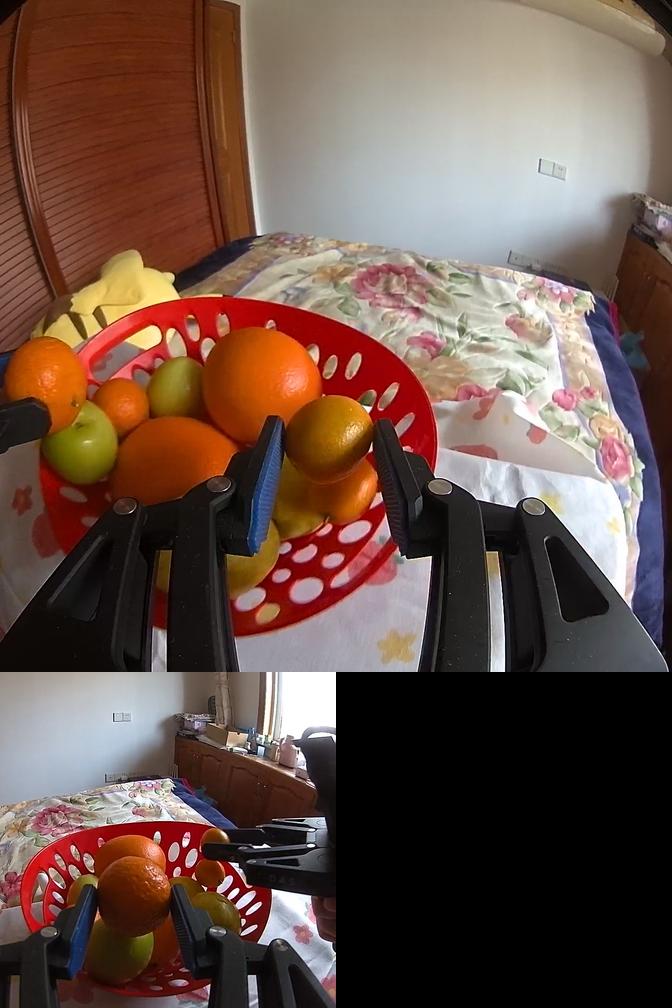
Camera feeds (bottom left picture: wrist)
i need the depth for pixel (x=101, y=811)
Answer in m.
Somewhere near 1.053 metres.
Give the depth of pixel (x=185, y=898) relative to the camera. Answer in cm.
Roughly 10.6 centimetres from the viewpoint.
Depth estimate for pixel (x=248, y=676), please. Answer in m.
Approximately 1.443 metres.
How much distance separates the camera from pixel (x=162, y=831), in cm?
30.3 centimetres.
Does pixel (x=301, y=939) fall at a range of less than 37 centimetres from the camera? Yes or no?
yes
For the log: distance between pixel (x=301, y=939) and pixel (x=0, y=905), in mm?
Roughly 730 millimetres in a straight line.
